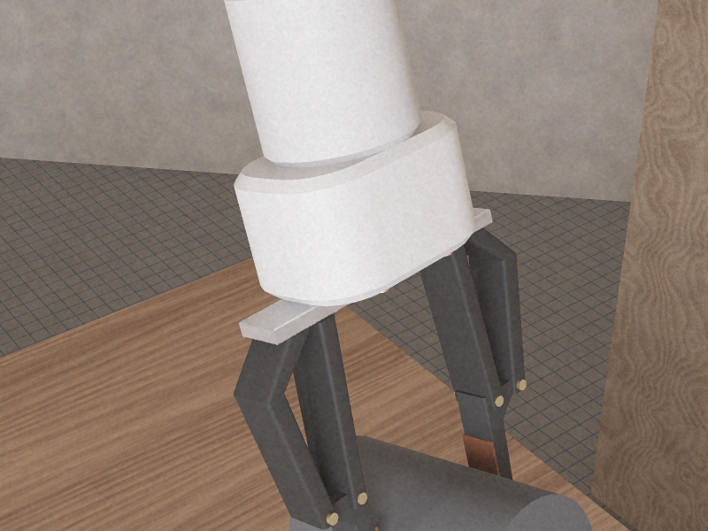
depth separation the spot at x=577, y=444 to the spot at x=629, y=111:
0.57 m
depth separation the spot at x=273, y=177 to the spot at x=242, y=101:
2.53 m
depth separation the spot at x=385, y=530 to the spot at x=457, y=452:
0.62 m
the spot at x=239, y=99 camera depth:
2.96 m
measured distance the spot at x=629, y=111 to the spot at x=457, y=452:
1.88 m
